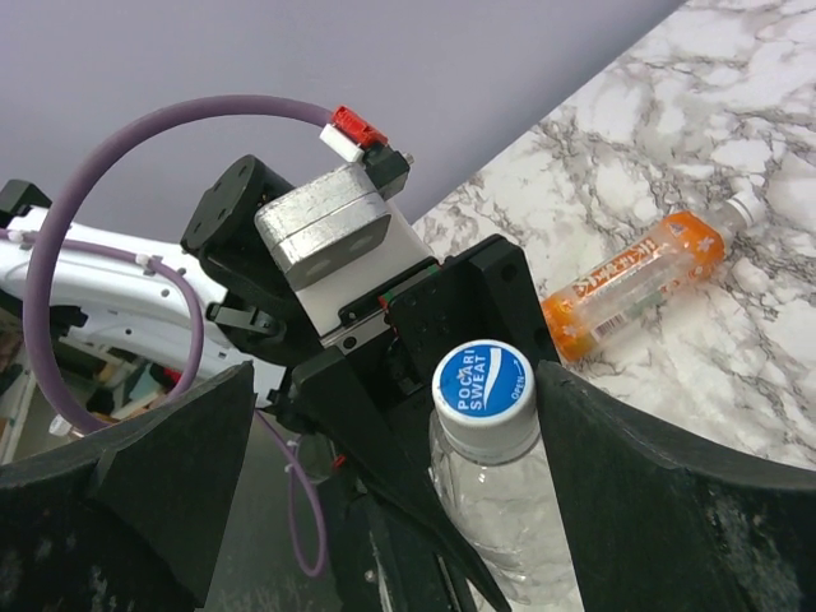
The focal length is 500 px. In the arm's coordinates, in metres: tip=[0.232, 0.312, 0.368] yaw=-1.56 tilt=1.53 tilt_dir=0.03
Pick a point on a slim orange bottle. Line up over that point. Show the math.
Slim orange bottle: pixel (634, 283)
Going straight down, the gripper lands at: (665, 564)
Gap right in the picture ≈ 0.051 m (measured parallel to the ground, though from here the point appears left of the landing spot)
Gap up in the picture ≈ 0.217 m
Picture right, in the arm's axes = (cos(yaw), sin(yaw)) = (cos(-1.56), sin(-1.56)) = (0.011, -1.000)
Picture up, in the arm's axes = (-sin(yaw), cos(yaw)) = (1.000, 0.011)
Move = gap right * picture right + gap up * picture up = 0.051 * (0.011, -1.000) + 0.217 * (1.000, 0.011) = (0.218, -0.049) m
Target = tip + move = (0.232, 0.312) + (0.218, -0.049) = (0.450, 0.263) m
Distance to move = sqrt(0.218^2 + (-0.049)^2) = 0.223 m
Lined up to begin with (within 0.02 m)? 0.223 >= 0.02, so no
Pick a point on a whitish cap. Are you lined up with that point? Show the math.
Whitish cap: pixel (743, 204)
Going straight down, the gripper lands at: (665, 564)
Gap right in the picture ≈ 0.157 m
Gap up in the picture ≈ 0.259 m
Picture right, in the arm's axes = (cos(yaw), sin(yaw)) = (cos(-1.56), sin(-1.56)) = (0.011, -1.000)
Picture up, in the arm's axes = (-sin(yaw), cos(yaw)) = (1.000, 0.011)
Move = gap right * picture right + gap up * picture up = 0.157 * (0.011, -1.000) + 0.259 * (1.000, 0.011) = (0.261, -0.154) m
Target = tip + move = (0.232, 0.312) + (0.261, -0.154) = (0.493, 0.158) m
Distance to move = sqrt(0.261^2 + (-0.154)^2) = 0.303 m
Lined up (within 0.02 m)? 0.303 >= 0.02, so no
